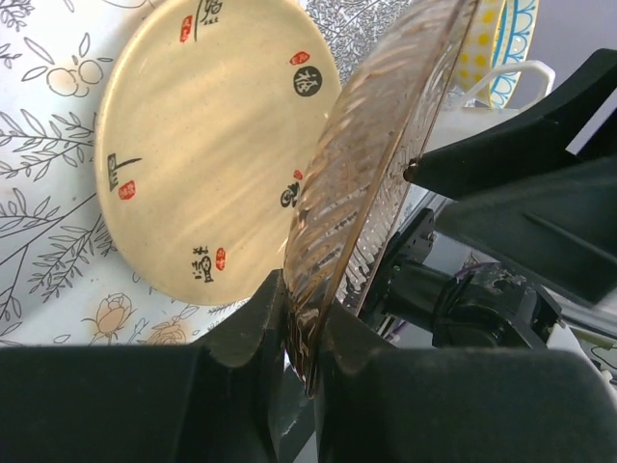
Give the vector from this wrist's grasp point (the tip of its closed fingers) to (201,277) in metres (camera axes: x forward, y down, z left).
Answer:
(0.045, 0.004, 0.049)

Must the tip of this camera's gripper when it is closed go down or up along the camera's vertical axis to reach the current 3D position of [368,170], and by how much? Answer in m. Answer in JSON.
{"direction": "up", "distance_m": 0.037}

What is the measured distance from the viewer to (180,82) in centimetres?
16.3

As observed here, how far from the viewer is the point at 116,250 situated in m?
0.163

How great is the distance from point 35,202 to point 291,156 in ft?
0.450

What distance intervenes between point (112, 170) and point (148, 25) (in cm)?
5.5

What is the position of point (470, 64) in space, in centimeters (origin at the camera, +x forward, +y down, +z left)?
(31.8, -14.5, -14.5)

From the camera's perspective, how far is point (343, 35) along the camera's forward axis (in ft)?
0.776

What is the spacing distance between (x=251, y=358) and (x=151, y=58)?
0.442ft

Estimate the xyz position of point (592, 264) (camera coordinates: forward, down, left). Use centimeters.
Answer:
(15.9, 1.3, -12.4)

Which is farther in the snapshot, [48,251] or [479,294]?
[479,294]

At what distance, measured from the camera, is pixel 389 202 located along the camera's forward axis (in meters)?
0.195

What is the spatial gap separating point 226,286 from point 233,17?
0.131 meters

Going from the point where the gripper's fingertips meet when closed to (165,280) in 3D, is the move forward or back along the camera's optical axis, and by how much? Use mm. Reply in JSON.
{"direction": "forward", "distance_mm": 26}

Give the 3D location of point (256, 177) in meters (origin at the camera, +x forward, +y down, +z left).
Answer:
(0.215, -0.033, 0.025)

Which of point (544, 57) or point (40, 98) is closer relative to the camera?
point (40, 98)

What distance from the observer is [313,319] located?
0.106 m

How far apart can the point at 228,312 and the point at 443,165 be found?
0.497ft

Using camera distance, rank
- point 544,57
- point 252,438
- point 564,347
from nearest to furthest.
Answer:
1. point 252,438
2. point 564,347
3. point 544,57

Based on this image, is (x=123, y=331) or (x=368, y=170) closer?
(x=368, y=170)

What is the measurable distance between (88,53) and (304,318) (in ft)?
0.393

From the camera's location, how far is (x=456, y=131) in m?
0.320

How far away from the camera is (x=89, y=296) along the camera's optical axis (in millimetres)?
160

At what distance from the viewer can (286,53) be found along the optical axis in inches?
7.70

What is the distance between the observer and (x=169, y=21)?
13.8 centimetres

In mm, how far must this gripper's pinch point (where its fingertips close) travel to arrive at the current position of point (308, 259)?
35

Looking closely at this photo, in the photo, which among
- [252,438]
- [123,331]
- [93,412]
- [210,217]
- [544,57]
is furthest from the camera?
[544,57]
